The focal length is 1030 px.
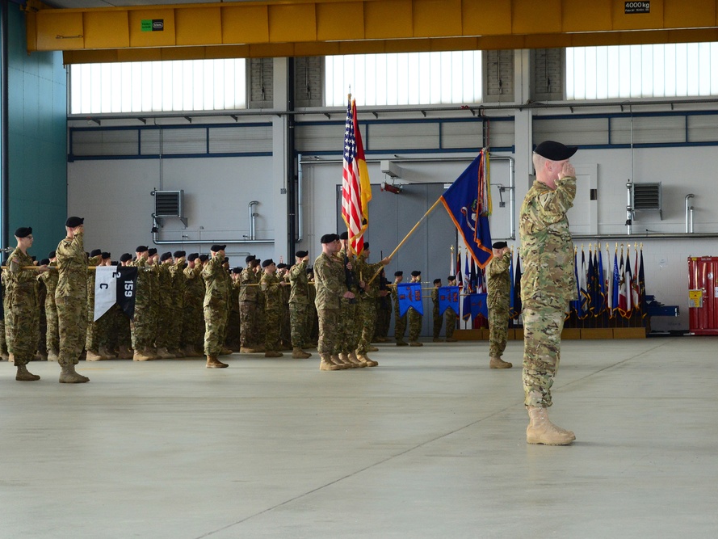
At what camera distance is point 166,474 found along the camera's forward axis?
17.2 ft

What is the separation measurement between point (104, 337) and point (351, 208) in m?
4.73

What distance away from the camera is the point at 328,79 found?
93.5ft

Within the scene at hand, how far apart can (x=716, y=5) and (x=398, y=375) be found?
39.6 feet

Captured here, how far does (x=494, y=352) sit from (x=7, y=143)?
48.0 feet

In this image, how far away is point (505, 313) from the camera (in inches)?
549

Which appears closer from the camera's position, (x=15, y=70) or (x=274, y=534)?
(x=274, y=534)

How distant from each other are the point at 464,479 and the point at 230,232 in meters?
23.8

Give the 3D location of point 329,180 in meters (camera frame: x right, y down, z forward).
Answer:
(-0.83, -2.47, 28.59)

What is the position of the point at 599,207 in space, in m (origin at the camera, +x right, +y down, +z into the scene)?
(6.42, -1.66, 27.49)

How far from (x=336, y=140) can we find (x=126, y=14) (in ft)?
25.0

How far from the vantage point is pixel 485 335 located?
2661 cm

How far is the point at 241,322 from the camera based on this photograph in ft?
62.7

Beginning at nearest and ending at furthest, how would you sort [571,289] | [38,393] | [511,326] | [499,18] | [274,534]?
[274,534] → [571,289] → [38,393] → [499,18] → [511,326]

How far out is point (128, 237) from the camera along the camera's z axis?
28.7 meters

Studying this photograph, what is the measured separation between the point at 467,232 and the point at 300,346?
3.78m

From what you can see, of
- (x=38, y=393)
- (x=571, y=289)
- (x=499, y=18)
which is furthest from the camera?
(x=499, y=18)

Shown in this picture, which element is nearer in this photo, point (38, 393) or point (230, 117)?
point (38, 393)

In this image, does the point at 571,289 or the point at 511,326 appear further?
the point at 511,326

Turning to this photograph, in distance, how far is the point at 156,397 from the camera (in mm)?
9897

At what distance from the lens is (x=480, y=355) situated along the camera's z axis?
17.8 meters

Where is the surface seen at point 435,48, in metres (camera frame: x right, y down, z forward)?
(1.78, -5.14, 23.87)

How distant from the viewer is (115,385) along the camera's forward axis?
37.6 ft
